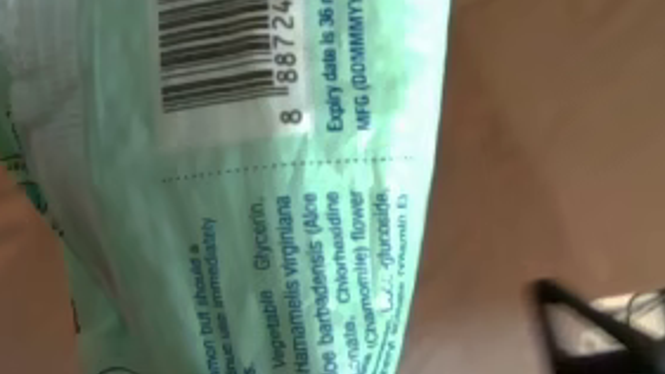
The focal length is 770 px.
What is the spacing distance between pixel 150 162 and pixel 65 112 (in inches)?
0.41

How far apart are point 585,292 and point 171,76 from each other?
0.997 meters

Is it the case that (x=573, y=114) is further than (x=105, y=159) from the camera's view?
Yes

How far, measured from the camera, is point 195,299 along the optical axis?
7.3 centimetres

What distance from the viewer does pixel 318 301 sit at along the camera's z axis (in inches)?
2.92

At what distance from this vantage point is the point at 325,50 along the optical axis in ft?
0.240

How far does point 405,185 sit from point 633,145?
91.1cm

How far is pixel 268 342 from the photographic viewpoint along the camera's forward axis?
0.242ft

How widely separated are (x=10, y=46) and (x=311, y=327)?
41 mm

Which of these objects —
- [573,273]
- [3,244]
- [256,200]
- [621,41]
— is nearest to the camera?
[256,200]

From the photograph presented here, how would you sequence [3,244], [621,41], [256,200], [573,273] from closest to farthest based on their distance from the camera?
[256,200] < [3,244] < [621,41] < [573,273]

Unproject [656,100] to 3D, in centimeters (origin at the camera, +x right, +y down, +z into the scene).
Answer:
(35.8, -9.7, 89.1)

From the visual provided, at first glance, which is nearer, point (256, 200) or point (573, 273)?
point (256, 200)

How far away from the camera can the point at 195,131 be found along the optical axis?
0.237ft

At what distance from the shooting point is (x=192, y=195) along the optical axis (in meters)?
0.073

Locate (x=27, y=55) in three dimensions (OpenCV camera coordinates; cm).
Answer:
(-3.1, -1.3, 7.5)

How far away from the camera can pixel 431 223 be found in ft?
2.444

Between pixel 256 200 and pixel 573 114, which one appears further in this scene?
pixel 573 114

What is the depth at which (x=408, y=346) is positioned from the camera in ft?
2.110

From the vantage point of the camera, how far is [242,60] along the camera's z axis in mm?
72

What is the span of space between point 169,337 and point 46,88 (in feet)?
0.091

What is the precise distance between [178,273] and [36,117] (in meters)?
0.022

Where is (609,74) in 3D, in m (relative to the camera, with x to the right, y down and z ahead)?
(0.309, -0.128, 0.895)
